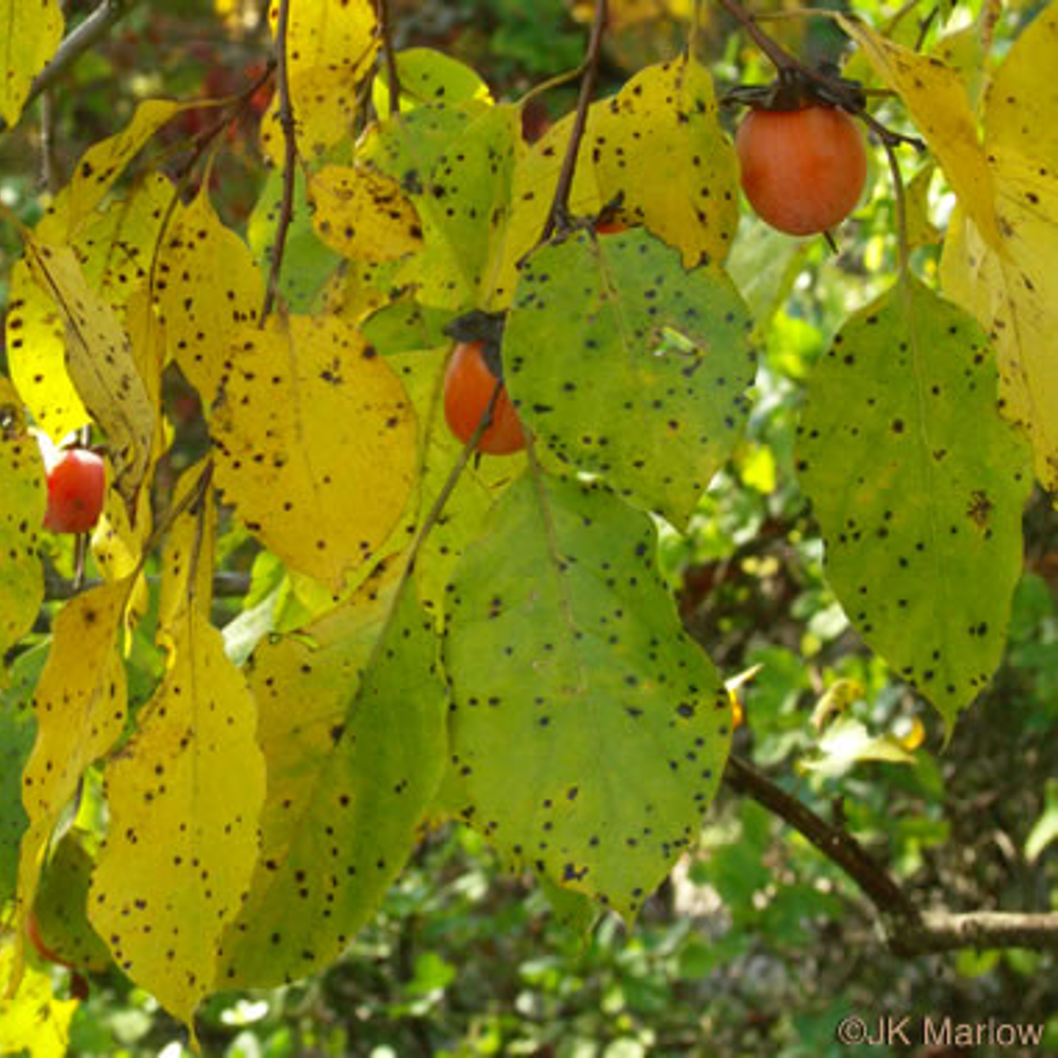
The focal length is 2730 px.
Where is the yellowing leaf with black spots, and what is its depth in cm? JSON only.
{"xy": [578, 695], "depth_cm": 54.6}
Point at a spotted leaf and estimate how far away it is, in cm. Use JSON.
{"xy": [920, 492], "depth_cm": 59.2}
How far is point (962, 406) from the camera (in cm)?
59.4
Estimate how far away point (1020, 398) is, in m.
0.594
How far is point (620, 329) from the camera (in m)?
0.552
